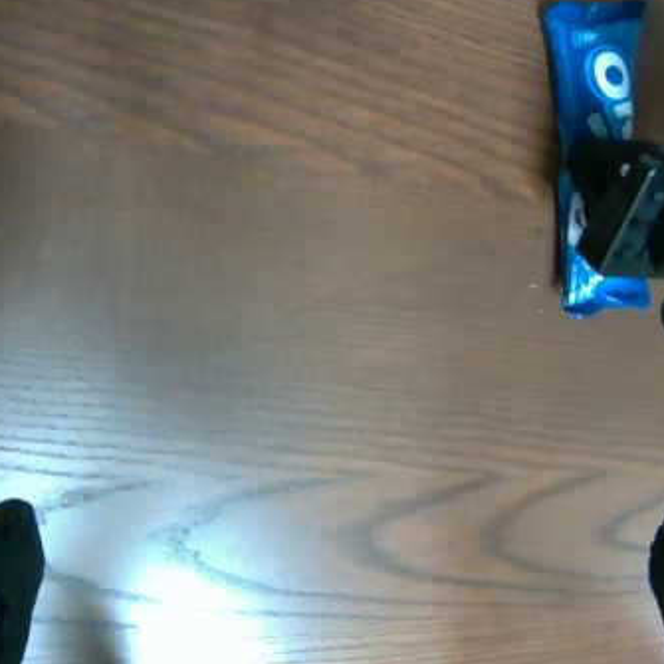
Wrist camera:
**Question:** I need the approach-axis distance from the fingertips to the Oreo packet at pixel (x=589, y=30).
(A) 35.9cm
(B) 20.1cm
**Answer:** A

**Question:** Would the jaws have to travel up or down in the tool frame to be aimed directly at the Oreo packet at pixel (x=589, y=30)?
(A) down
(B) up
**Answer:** B

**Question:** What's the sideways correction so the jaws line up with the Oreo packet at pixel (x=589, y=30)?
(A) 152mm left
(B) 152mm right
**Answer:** B

